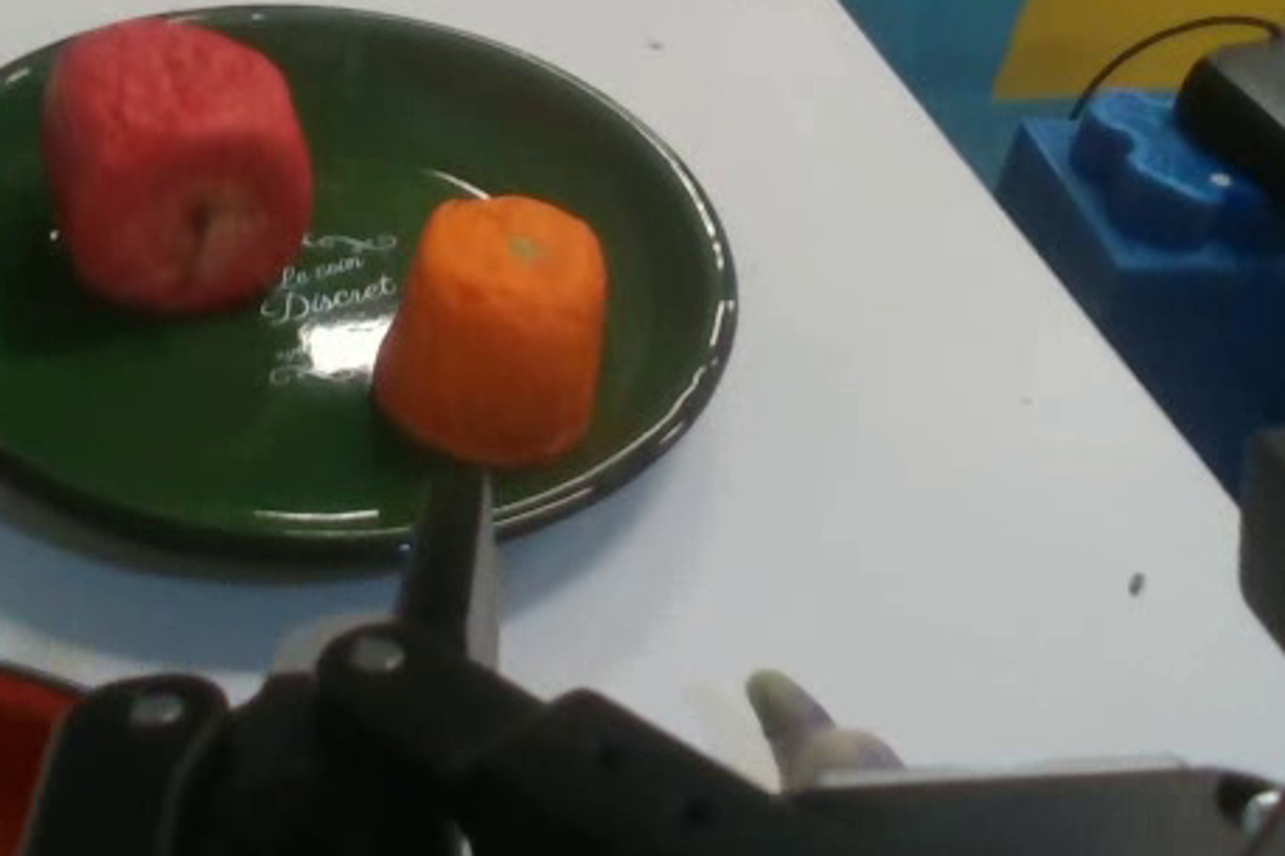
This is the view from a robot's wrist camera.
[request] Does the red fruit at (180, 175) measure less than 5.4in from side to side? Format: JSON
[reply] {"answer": true}
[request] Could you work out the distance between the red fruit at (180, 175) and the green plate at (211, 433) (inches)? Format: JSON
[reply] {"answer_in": 2.6}
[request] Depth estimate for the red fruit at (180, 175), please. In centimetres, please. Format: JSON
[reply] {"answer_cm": 42.9}
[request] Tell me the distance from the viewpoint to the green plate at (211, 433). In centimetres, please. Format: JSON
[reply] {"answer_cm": 42.7}
